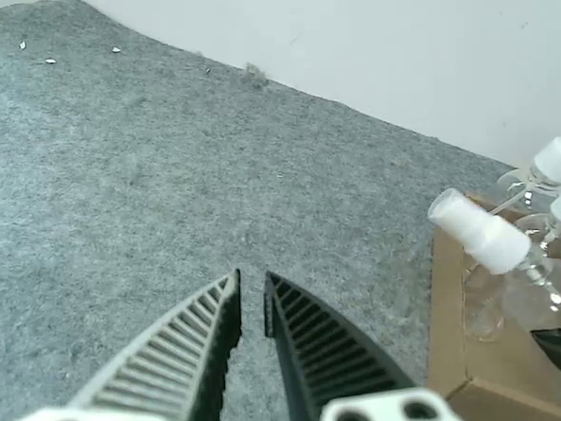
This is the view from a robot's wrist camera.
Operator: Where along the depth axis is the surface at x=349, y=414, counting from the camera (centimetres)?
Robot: 6.8cm
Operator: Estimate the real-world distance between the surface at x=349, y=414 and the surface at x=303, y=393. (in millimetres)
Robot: 15mm
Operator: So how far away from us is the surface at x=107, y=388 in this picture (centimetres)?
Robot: 8.4cm
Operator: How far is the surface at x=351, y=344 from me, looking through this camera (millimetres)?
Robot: 93mm
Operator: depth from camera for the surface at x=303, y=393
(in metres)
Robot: 0.081m
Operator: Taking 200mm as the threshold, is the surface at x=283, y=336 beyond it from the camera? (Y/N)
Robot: N
